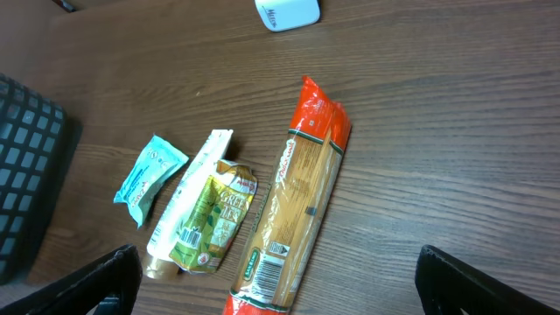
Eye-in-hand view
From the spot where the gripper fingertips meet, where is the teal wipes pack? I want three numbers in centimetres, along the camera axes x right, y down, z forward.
(-17.6, -2.7, 33.1)
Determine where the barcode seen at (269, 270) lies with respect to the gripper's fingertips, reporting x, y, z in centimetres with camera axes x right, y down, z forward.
(-0.8, 8.0, 18.9)
